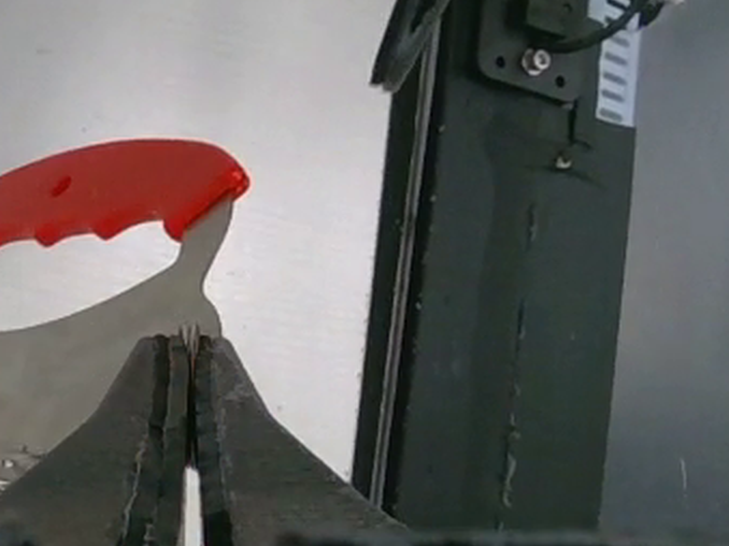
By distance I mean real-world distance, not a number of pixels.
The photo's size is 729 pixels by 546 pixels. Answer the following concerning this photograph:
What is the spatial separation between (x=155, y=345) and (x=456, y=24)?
1.235 ft

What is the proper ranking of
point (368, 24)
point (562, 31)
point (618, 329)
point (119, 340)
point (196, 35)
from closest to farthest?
point (119, 340), point (196, 35), point (368, 24), point (562, 31), point (618, 329)

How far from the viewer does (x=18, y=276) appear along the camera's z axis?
354 mm

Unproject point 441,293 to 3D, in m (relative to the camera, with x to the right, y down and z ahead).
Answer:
(0.035, 0.010, 0.467)

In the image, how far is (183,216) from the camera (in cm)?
18.6

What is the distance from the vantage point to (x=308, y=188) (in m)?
0.427

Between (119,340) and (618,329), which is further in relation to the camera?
(618,329)

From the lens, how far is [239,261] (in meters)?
0.408

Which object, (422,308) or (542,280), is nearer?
(422,308)

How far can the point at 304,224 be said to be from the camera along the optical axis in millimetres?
426

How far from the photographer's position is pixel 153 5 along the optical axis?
0.388 metres

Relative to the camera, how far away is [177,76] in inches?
15.47

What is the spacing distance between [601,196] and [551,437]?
130 millimetres

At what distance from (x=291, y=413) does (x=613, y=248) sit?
211mm

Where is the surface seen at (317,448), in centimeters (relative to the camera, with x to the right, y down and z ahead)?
(-2.3, 7.9, 42.6)

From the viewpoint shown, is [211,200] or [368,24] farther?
[368,24]

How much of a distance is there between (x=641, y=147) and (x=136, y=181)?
1.304 feet

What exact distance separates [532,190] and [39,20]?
10.35 inches

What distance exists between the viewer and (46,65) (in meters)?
0.362

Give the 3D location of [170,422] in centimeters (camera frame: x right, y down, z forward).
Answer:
(-2.2, 1.7, 10.4)

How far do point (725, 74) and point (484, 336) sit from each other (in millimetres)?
233

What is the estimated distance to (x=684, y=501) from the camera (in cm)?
55.3

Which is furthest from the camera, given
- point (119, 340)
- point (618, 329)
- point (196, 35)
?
point (618, 329)
